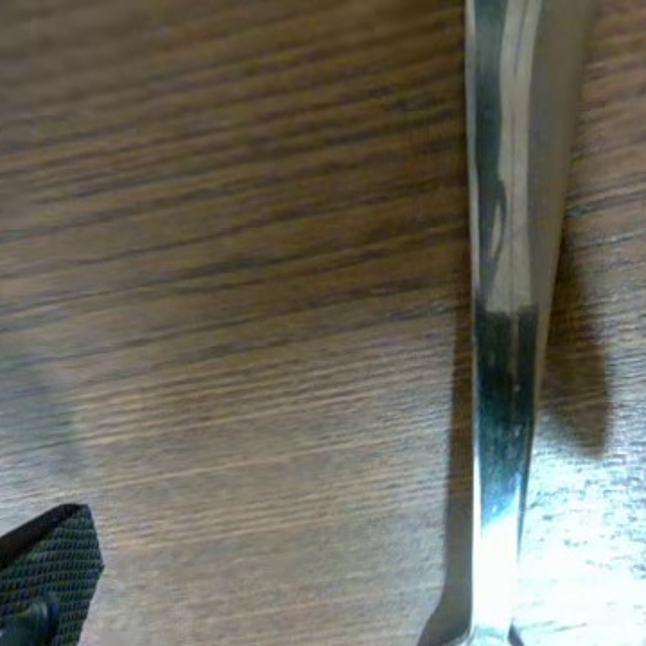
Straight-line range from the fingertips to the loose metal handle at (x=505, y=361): 0.037 m.
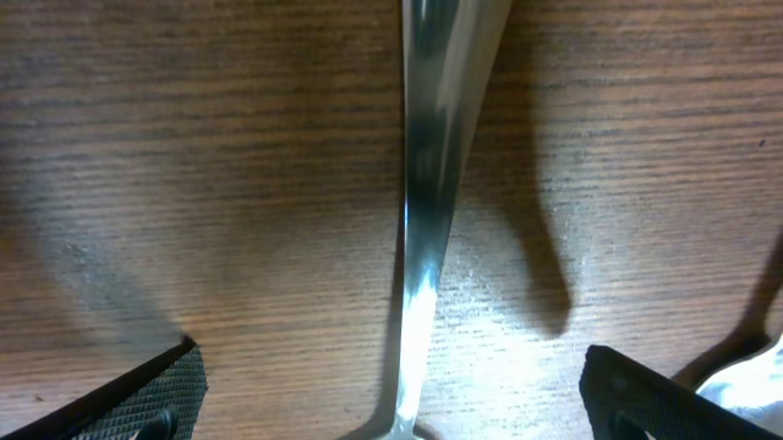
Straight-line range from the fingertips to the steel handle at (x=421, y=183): 0.045 m.
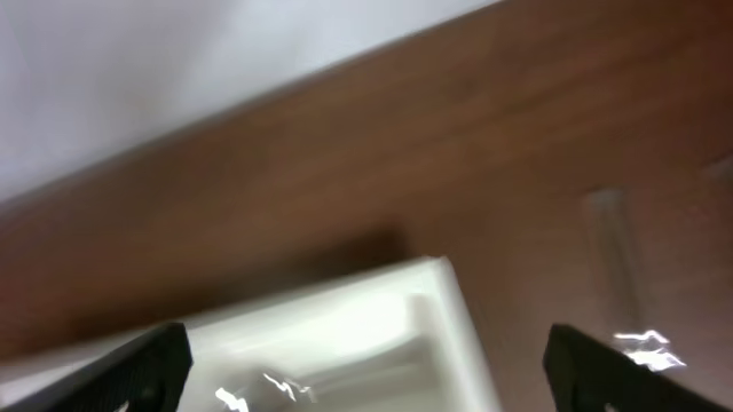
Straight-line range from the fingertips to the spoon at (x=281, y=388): 0.285 m.
